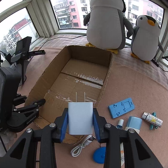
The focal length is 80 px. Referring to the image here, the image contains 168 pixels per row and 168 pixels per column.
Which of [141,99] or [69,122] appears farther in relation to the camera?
[141,99]

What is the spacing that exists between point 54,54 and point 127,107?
0.371 m

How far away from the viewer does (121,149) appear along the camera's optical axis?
0.341 feet

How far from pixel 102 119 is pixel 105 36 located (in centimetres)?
30.1

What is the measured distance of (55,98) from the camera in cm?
23.0

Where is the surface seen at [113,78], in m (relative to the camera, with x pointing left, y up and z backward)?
(-0.095, 0.018, -0.251)

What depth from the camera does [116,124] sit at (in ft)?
0.588

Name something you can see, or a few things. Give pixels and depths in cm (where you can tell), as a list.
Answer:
- blue phone stand (121, 108): 19.5 cm
- open cardboard box (108, 71)
- white cable (82, 145)
- patterned lighter (152, 119)
- sunscreen bottle (133, 123): 15.3 cm
- small dropper bottle (120, 124): 17.0 cm

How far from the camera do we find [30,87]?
10.65 inches

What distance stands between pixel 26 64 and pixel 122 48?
0.445m

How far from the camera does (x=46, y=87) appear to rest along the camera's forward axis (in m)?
0.236

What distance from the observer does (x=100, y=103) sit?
0.704 feet

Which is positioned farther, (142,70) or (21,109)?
(142,70)

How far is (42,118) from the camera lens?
0.656 ft

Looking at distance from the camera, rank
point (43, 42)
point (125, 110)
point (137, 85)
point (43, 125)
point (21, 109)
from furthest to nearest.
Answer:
point (43, 42) > point (137, 85) > point (125, 110) > point (43, 125) > point (21, 109)

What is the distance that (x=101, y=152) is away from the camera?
135 millimetres

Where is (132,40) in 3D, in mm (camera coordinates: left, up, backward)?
(-213, 194, -263)

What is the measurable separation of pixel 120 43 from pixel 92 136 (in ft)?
1.136
